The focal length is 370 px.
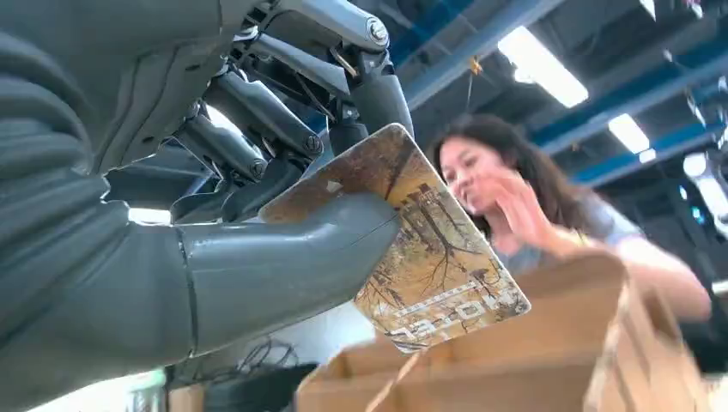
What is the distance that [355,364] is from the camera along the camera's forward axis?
0.764 feet

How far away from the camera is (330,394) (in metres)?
0.197
